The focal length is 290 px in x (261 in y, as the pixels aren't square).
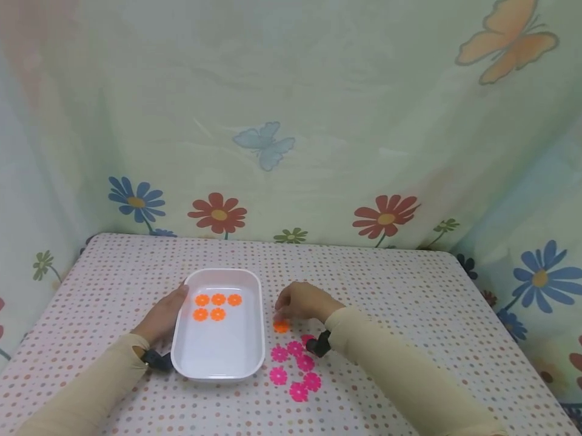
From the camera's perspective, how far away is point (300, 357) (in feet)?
1.87

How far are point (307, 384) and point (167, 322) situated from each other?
28.4 centimetres

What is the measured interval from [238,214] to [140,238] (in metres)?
0.30

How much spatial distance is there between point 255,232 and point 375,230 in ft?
1.05

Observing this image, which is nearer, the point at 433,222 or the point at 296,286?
the point at 296,286

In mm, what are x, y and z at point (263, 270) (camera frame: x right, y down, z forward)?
(-71, 149, 733)

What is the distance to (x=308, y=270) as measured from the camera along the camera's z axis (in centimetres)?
75.3

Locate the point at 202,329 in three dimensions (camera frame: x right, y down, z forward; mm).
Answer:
(-185, 259, 578)

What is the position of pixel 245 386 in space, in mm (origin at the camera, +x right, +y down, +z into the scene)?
(-82, 336, 510)

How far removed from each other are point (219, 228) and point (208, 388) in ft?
1.35

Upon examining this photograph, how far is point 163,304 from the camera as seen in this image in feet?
1.75

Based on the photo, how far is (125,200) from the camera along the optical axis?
2.201ft

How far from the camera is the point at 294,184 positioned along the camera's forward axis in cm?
67.7

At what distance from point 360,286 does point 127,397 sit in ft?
1.81

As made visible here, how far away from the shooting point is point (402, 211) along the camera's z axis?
761 mm

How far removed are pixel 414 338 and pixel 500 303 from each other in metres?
0.28

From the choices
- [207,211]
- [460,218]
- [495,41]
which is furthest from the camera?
[460,218]

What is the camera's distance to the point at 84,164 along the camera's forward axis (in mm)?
592

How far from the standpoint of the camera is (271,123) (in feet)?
1.82

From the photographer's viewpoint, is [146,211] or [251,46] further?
[146,211]

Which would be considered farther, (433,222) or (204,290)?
(433,222)

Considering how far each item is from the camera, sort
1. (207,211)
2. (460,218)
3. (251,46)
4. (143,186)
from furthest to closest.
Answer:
(460,218) → (207,211) → (143,186) → (251,46)

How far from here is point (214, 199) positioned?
688mm
